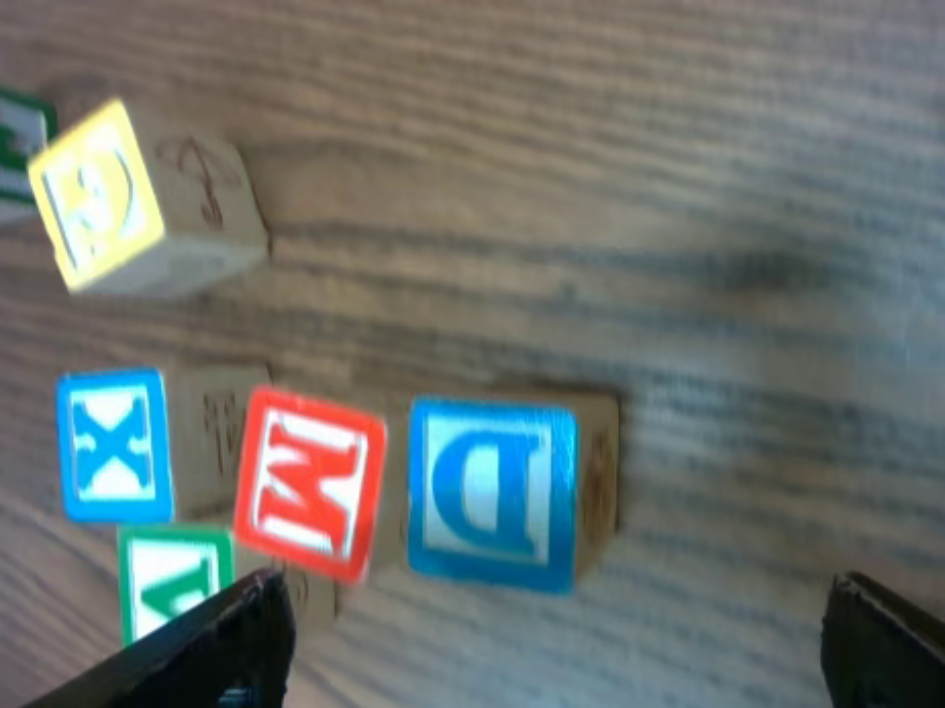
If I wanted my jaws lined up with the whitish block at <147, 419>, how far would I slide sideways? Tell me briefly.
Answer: About 0.081 m left, I think.
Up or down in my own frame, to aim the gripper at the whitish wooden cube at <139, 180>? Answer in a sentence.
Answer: It's up in the gripper's frame.
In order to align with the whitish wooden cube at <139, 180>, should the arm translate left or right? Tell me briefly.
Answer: Left, I think.
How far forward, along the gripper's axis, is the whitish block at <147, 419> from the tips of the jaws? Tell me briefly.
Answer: 0.042 m in the pointing direction.
